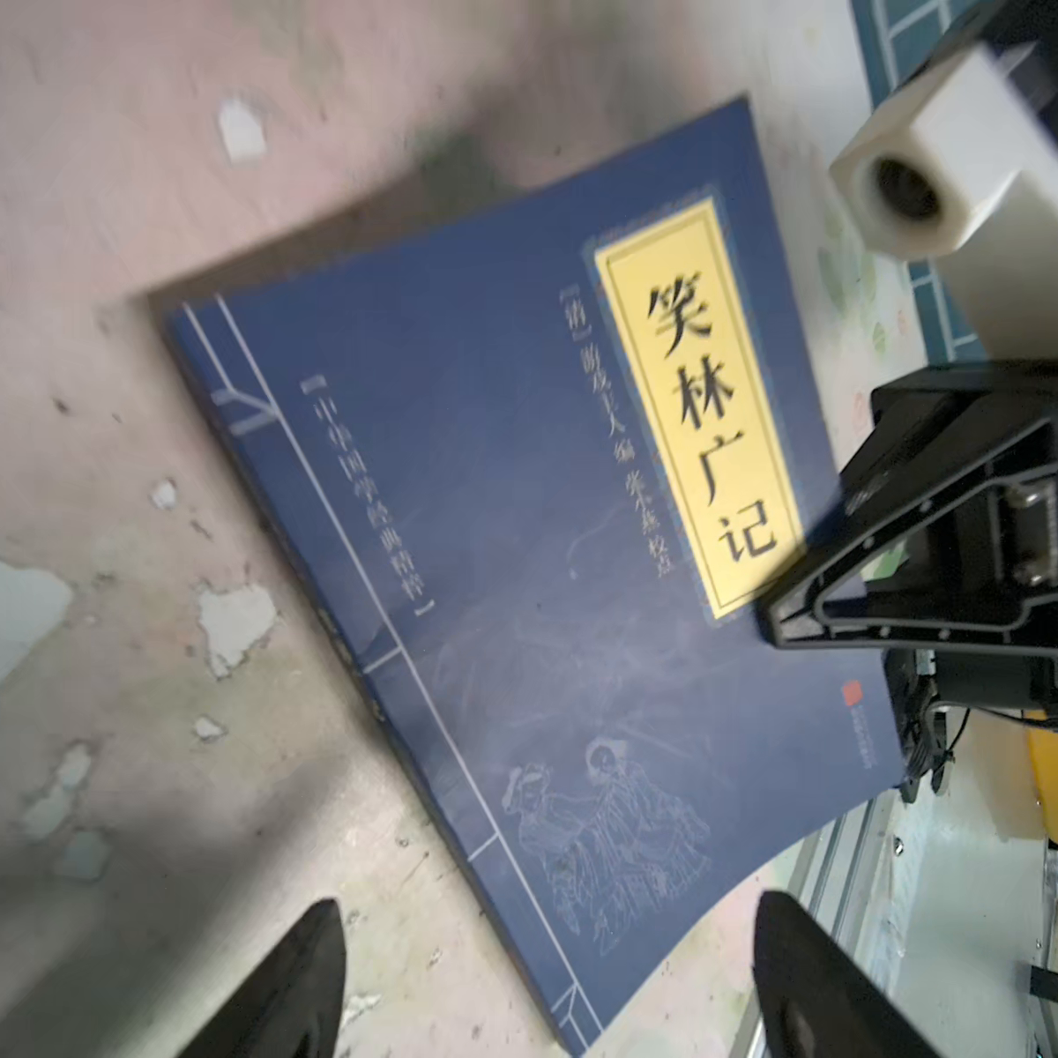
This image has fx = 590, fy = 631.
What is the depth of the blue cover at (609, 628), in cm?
14.0
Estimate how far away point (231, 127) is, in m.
0.120
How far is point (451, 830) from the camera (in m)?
0.129
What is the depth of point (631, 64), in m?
0.224
